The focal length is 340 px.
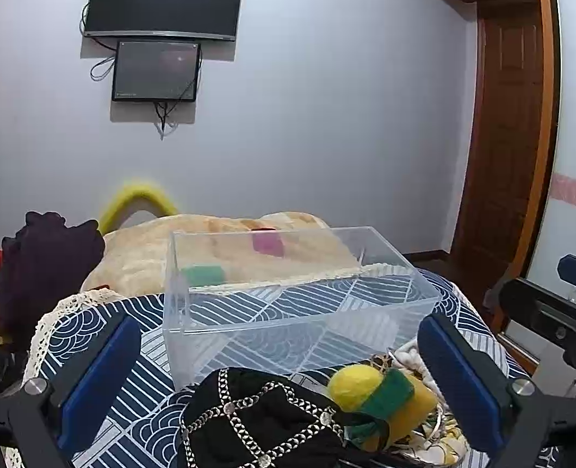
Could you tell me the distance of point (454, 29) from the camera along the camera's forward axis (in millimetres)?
1888

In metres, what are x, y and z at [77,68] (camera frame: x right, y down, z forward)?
(-0.985, -0.769, 1.197)

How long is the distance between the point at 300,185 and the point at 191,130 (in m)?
0.670

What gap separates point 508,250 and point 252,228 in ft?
5.932

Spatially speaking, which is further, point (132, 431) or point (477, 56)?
point (477, 56)

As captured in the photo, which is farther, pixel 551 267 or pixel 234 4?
pixel 234 4

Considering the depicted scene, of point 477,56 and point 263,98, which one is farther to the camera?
point 477,56

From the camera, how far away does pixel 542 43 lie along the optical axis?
4.575 feet

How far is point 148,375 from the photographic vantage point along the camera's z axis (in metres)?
0.270

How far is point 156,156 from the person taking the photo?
59.12 inches

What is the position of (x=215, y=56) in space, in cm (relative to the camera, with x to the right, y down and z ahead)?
(-35.2, -86.2, 143.5)

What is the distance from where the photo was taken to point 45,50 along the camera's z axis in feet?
3.586

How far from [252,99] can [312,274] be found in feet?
4.488

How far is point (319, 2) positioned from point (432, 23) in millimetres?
895

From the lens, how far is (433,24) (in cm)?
181.3

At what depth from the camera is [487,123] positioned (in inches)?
77.99

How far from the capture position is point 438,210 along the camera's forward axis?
2352 mm

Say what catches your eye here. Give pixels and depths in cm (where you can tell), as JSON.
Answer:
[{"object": "green band", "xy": [381, 400]}, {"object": "dark garment", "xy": [46, 272], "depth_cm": 61.5}, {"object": "black chain-trimmed pouch", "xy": [258, 435]}, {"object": "blue patterned cloth", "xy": [149, 413], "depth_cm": 23.3}, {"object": "clear plastic box", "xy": [296, 299]}, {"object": "beige blanket", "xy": [193, 245], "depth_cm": 37.5}]
